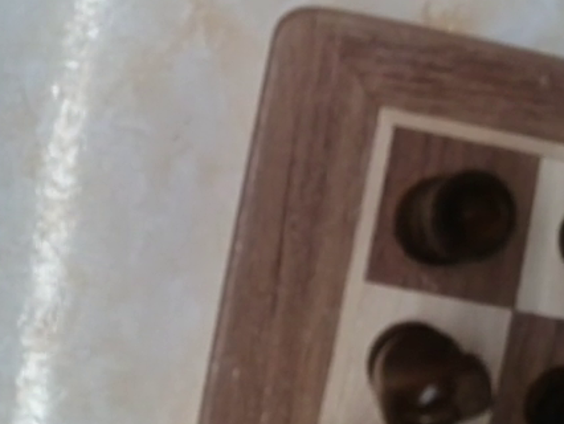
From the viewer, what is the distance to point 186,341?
155mm

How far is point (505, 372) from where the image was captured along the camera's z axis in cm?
12.7

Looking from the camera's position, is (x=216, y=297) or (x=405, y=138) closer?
(x=405, y=138)

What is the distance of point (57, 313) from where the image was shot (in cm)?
15.6

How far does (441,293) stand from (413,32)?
52 mm

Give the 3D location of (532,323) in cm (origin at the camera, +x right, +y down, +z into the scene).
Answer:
(4.9, 2.2, 12.7)

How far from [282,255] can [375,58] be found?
0.140 ft

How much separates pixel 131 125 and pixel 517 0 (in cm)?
9.8

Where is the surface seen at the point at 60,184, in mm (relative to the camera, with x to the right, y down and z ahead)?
(-53, -6, 157)

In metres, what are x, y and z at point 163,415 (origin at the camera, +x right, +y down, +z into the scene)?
(-0.028, 0.048, 0.154)

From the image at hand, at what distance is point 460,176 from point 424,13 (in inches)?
2.78

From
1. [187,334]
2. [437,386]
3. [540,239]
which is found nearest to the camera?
[437,386]

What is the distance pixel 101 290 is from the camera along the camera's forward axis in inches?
6.13

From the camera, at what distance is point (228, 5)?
0.516 feet

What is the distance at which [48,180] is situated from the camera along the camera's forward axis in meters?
0.157

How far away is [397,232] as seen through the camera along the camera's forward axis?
12.8cm

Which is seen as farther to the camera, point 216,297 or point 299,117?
point 216,297

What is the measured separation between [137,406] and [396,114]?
0.089m

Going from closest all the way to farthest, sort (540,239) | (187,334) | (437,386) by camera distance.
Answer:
(437,386) < (540,239) < (187,334)

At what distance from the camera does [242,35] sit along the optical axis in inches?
6.18

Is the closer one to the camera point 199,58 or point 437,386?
point 437,386

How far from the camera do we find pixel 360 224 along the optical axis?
0.129 m
